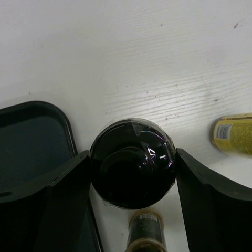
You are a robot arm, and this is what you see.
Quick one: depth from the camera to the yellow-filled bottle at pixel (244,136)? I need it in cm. 16.0 centimetres
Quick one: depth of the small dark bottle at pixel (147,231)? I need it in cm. 18.3 centimetres
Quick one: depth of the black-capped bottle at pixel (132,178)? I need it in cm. 11.1 centimetres
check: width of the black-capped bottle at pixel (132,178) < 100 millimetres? Yep
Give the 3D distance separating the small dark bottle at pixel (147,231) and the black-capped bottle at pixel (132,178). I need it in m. 0.098 metres
